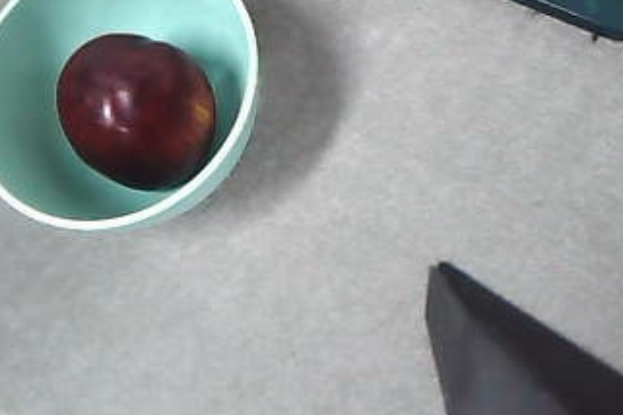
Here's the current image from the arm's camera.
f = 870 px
In the photo, the plum at (136, 109) is found to the left of the gripper.
Measured at the fingertips, my distance to the bowl at (22, 90) is 25.6 cm.
The photo places the plum at (136, 109) at a depth of 32.7 cm.
